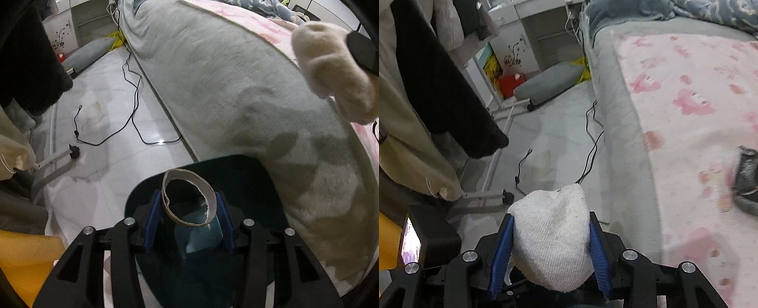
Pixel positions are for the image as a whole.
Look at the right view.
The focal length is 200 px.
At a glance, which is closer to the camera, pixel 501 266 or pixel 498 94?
pixel 501 266

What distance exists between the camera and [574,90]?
124.1cm

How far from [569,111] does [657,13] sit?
27.04 inches

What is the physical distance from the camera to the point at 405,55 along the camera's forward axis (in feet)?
1.030

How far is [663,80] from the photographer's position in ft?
0.914

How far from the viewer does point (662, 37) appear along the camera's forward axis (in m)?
0.424

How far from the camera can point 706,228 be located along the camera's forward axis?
118 millimetres

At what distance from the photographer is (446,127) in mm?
477

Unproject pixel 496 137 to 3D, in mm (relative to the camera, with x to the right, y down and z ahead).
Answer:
(-181, -42, 490)

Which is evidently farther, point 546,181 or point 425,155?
point 546,181

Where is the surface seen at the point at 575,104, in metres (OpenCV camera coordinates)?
(0.044, -0.282, 1.127)

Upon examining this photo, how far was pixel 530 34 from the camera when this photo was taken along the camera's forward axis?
1344mm

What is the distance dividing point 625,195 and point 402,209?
0.631 meters

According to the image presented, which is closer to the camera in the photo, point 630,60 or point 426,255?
point 426,255

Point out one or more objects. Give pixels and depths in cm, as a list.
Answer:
- white wad (554, 239): 9.7 cm

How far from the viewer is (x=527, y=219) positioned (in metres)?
0.105

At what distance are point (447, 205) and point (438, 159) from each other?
17.85 inches

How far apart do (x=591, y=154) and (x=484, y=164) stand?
1.693 feet
